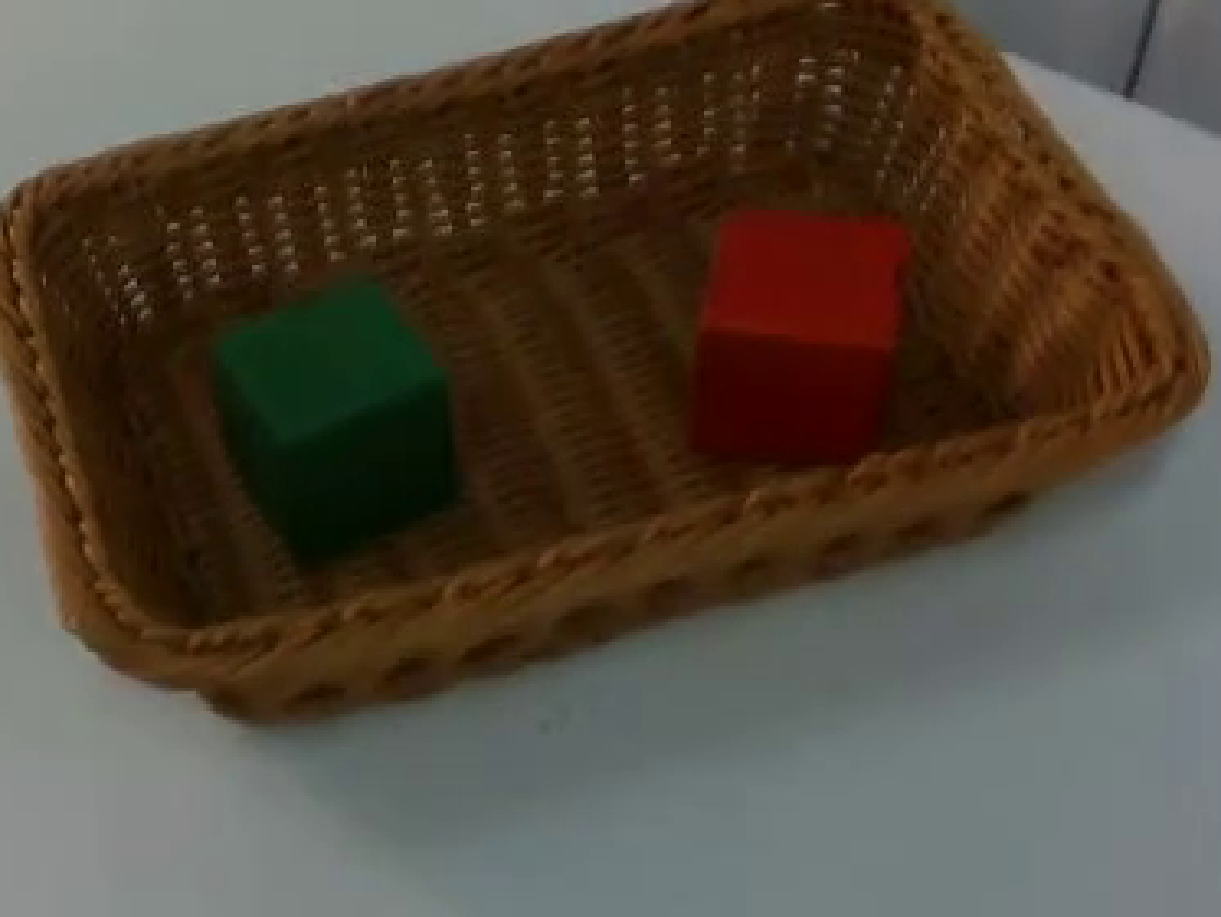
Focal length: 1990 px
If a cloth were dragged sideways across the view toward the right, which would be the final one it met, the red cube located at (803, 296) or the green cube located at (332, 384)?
the red cube
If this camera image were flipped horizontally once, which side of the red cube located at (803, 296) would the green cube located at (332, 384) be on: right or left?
right
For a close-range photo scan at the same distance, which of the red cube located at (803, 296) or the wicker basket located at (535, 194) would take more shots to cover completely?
the wicker basket
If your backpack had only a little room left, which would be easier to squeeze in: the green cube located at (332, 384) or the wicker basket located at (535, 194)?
the green cube
